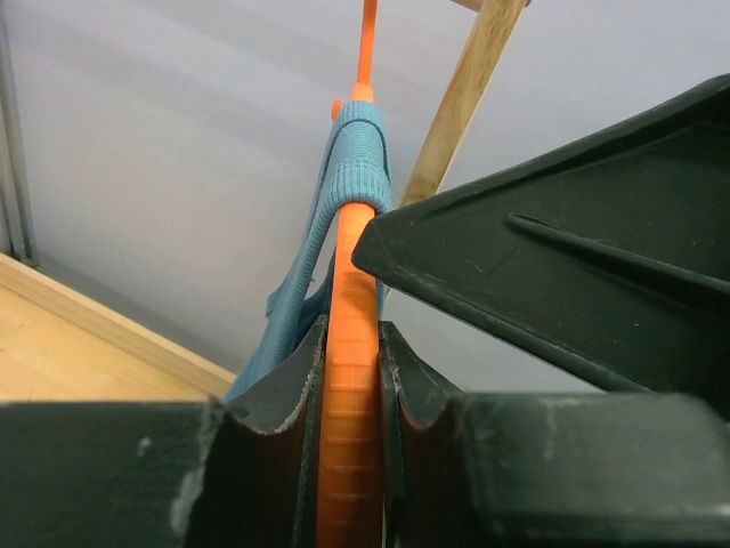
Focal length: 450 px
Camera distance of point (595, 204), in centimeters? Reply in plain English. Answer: 9.0 cm or so.
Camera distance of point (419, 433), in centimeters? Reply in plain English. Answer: 5.4 cm or so.
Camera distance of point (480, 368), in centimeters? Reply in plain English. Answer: 55.4 cm or so.
